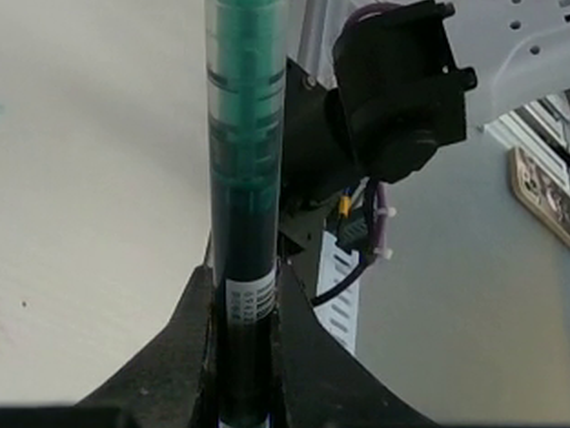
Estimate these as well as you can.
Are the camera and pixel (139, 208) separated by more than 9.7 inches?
Yes.
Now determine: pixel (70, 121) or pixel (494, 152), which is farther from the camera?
pixel (494, 152)
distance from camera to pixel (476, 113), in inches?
16.3
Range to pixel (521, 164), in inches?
32.0
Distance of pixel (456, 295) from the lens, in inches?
24.5
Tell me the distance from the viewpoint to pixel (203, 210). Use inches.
17.4
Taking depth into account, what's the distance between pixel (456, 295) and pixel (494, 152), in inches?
9.8
